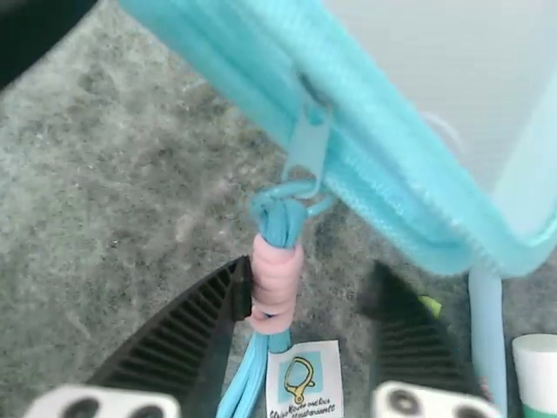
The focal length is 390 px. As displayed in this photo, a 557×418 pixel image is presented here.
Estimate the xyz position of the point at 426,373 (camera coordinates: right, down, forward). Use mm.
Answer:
(30, 35, 84)

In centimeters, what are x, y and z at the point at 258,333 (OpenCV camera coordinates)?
(-1.1, 4.7, 14.7)

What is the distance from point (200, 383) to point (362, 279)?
0.267 ft

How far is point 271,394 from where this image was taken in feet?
0.49

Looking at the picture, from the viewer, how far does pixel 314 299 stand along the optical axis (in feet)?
0.49

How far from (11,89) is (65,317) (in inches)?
3.46

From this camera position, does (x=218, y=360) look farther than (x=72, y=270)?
No

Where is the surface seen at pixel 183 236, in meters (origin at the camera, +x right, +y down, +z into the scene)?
(-0.039, 0.010, 0.148)

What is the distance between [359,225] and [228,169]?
55 mm

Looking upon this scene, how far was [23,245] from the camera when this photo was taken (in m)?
0.15

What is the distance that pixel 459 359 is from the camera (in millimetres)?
88

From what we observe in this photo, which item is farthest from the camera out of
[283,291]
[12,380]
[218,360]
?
[12,380]

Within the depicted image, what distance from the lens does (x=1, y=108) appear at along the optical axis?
14.7 centimetres

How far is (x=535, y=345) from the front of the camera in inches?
5.62

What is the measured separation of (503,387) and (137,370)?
129mm

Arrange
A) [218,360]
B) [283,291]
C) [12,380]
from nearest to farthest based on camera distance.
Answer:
[218,360] → [283,291] → [12,380]

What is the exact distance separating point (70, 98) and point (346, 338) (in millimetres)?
138

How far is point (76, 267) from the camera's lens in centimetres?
14.8

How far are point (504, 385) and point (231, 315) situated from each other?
0.10m

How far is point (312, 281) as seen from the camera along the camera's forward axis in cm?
15.0

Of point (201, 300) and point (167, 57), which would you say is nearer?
point (201, 300)

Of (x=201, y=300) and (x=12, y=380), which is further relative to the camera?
(x=12, y=380)

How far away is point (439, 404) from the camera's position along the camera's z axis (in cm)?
7.4
